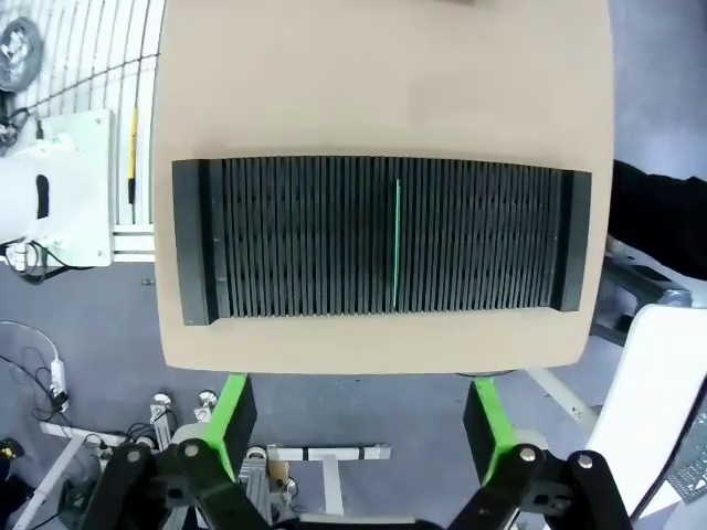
distance the BCB at (396,243) to the rack at (298,237) - 11 cm
the rack at (298,237)_width - 18 cm
